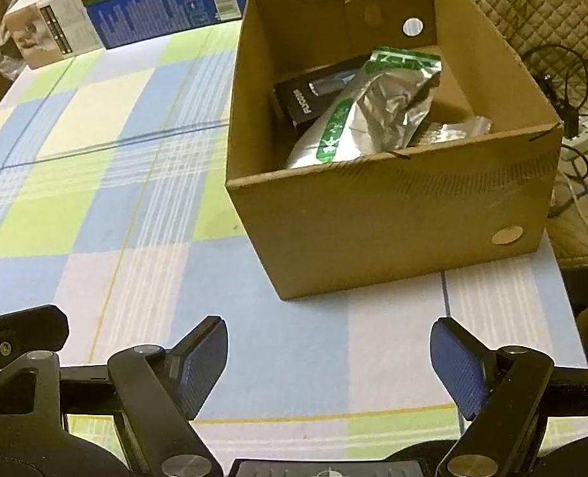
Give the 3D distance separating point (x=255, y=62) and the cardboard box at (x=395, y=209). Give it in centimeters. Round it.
24 centimeters.

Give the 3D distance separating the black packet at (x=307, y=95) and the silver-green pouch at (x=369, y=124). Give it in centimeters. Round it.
11 centimeters.

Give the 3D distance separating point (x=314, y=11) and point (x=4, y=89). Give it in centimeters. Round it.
132 centimeters.

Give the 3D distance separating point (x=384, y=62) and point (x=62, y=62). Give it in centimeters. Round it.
65 centimeters.

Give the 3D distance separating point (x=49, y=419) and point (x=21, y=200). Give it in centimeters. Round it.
60 centimeters.

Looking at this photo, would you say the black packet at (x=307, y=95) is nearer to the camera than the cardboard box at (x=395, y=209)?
No.

